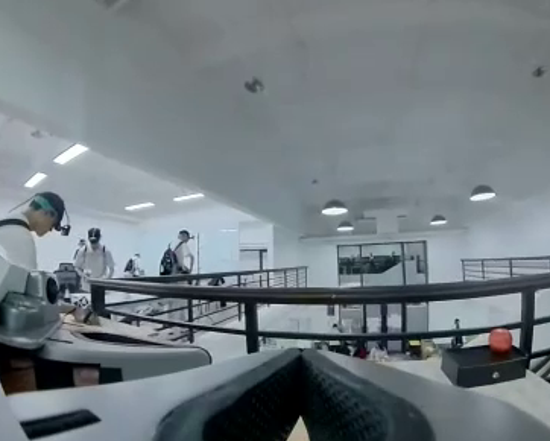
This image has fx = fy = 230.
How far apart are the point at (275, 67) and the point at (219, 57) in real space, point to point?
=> roughly 0.72 m
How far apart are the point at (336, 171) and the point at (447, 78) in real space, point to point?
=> roughly 3.08 m
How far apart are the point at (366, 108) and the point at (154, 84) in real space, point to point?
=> roughly 3.03 m
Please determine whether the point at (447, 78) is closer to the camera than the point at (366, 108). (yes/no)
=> yes
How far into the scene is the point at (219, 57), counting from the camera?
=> roughly 2.54 m
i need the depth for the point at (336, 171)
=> roughly 5.23 m
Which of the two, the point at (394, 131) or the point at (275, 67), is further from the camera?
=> the point at (394, 131)
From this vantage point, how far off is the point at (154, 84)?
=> roughly 2.30 m
